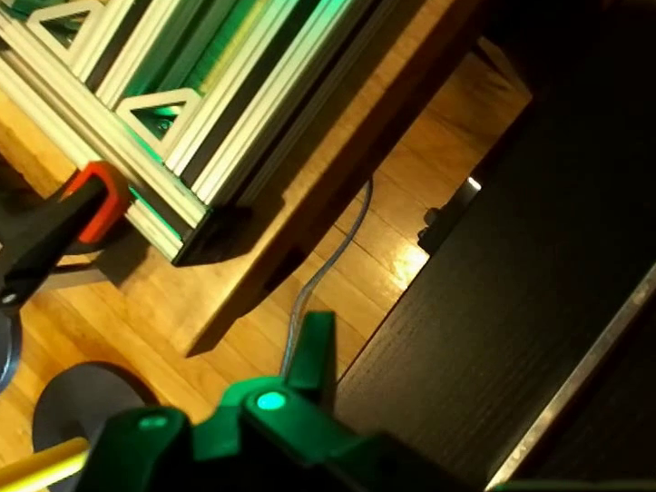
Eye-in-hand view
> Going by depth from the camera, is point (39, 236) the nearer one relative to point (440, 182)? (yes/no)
Yes
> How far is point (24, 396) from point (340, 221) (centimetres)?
102.7 cm
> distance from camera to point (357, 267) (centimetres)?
123.2 cm
